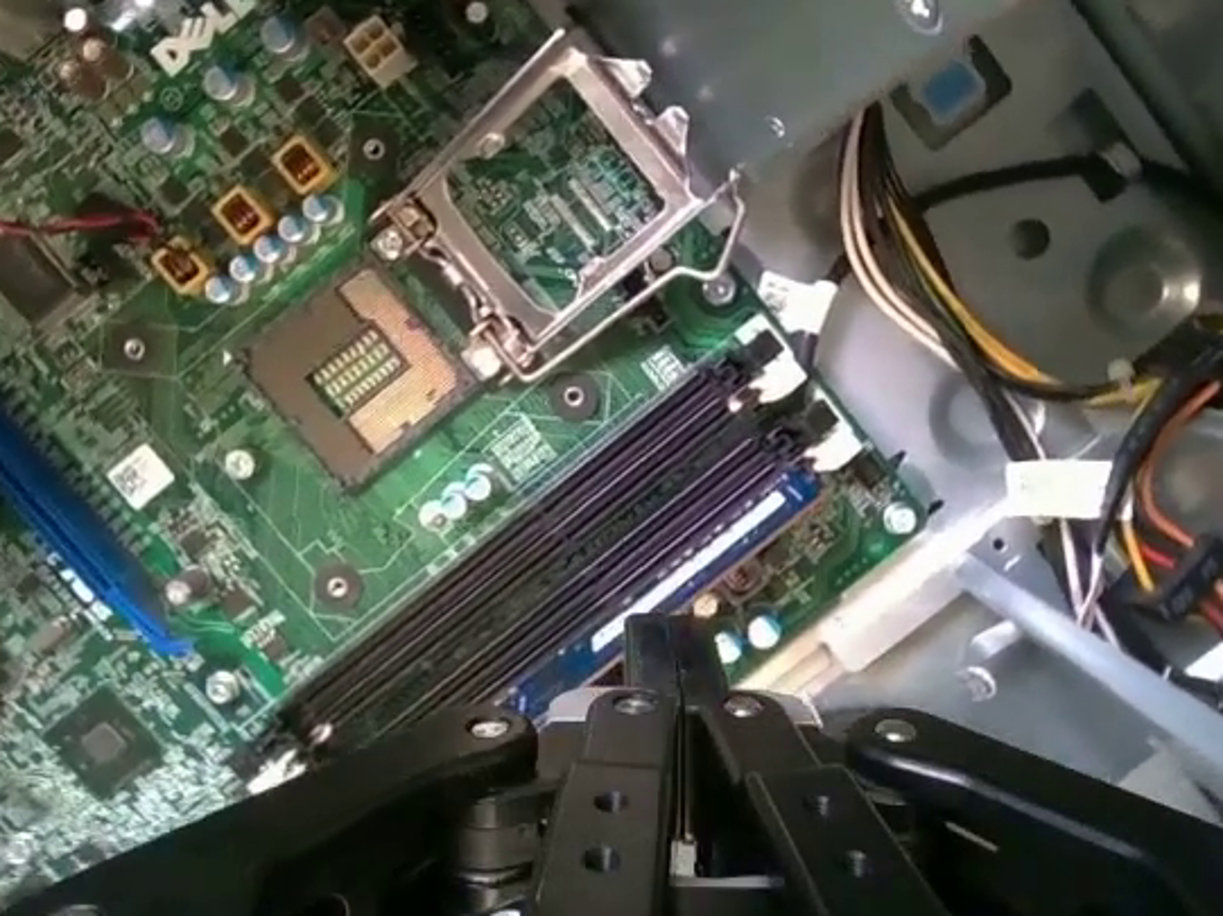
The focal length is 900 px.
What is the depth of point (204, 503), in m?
0.218
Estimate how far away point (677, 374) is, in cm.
21.7
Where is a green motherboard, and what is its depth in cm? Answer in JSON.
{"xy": [154, 367], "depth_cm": 21.4}
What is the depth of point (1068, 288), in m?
0.227
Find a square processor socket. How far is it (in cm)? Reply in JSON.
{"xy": [349, 365], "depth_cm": 21.5}
